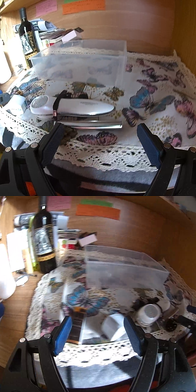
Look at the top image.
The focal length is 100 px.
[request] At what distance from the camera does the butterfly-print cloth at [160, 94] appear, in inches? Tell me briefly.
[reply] The z-distance from the camera to the butterfly-print cloth at [160, 94] is 7.8 inches.
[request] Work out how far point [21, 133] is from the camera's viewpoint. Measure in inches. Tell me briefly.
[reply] Measured from the camera, point [21, 133] is 5.5 inches away.
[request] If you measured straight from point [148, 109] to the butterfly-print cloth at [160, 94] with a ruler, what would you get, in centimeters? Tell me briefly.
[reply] Taking depth into account, point [148, 109] and the butterfly-print cloth at [160, 94] are 6.4 centimeters apart.
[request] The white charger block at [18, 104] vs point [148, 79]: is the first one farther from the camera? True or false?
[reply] False
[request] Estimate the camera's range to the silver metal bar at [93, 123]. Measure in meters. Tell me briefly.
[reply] From the viewpoint of this photo, the silver metal bar at [93, 123] is 0.150 meters away.
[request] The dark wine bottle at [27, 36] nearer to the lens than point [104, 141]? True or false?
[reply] False
